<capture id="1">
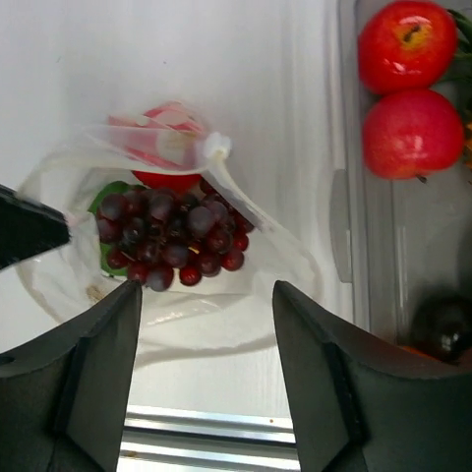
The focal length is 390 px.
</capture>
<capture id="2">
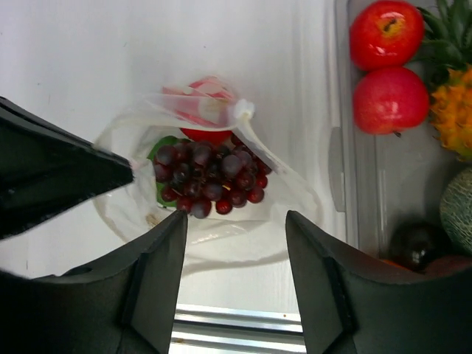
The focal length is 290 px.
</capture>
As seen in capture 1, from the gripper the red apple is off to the right.
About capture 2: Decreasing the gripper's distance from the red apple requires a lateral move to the right.
